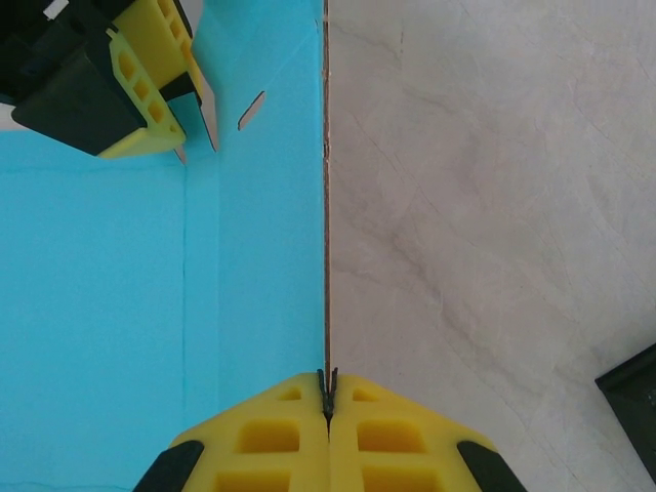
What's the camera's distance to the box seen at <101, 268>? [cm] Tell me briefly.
Roughly 23.9 cm.
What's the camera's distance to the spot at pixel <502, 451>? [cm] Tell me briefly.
Roughly 27.4 cm.
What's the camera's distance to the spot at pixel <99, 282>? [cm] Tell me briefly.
Roughly 23.8 cm.
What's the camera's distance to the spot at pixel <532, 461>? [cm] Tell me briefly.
Roughly 27.5 cm.
